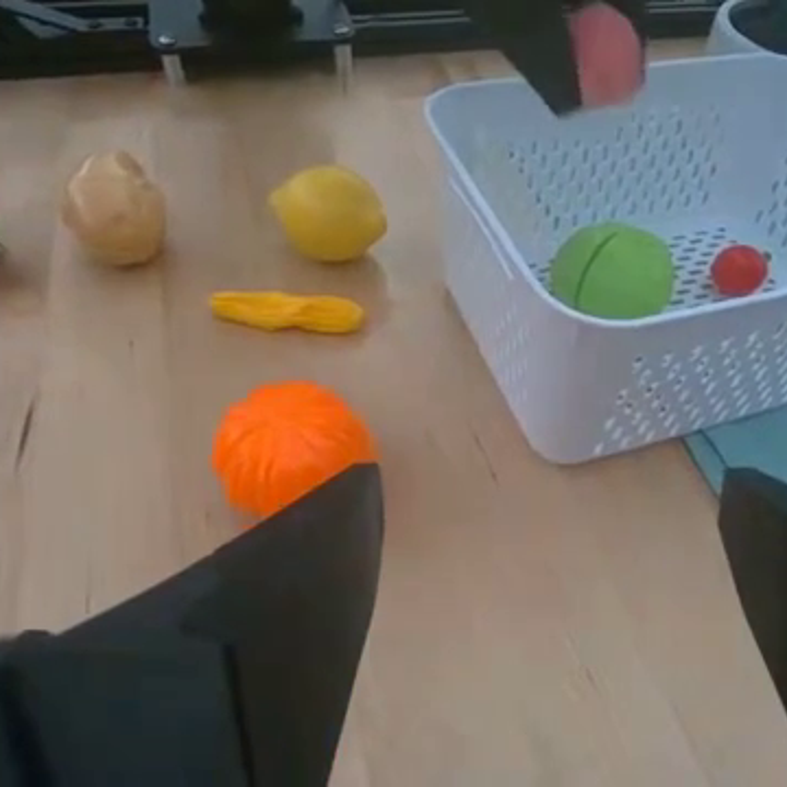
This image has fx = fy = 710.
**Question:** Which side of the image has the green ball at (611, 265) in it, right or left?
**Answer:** Right

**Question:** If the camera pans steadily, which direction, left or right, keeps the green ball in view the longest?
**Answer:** Right

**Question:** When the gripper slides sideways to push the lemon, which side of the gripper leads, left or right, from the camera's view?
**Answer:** Left

